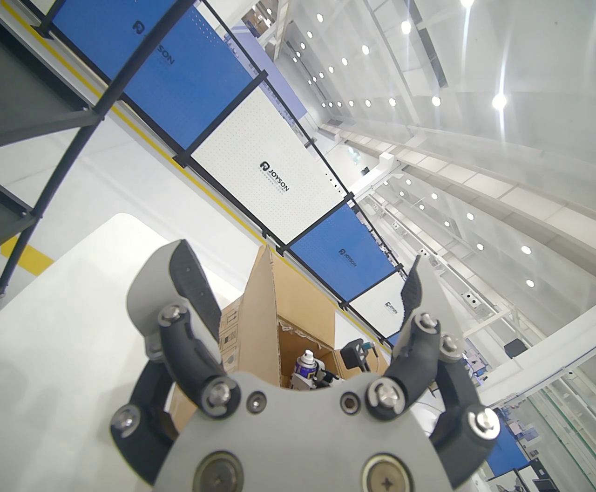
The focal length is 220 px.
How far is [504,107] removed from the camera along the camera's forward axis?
414.0 cm

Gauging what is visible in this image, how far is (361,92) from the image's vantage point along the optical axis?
23.262 ft

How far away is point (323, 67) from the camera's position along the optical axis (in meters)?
6.988

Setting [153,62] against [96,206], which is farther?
[153,62]

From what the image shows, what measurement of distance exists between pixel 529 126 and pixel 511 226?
2081mm

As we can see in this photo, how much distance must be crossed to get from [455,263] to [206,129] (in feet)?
23.919

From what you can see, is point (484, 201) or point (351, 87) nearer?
point (484, 201)

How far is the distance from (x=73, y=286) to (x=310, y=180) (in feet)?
7.505

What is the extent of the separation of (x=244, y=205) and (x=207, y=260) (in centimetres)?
96.2

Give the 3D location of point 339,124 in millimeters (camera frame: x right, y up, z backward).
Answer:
(1201, 4177, -7545)

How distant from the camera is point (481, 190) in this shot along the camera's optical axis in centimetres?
510.7

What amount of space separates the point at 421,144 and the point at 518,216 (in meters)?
3.248

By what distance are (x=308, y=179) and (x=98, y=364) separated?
2334mm

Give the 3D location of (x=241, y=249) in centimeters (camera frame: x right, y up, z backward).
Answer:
(-61.2, -2.8, -218.5)

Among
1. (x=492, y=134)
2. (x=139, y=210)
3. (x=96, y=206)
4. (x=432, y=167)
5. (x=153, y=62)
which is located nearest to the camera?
(x=96, y=206)

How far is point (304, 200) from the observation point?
2.546 meters

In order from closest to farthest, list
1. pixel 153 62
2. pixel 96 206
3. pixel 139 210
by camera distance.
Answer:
pixel 96 206 → pixel 139 210 → pixel 153 62

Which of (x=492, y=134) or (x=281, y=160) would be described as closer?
(x=281, y=160)

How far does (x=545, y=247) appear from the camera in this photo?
4.269 m

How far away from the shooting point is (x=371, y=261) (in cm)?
318.5

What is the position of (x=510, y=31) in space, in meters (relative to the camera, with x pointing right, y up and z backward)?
(3.428, 3.573, -3.129)

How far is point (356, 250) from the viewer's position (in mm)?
3051

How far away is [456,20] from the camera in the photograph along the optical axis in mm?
3716
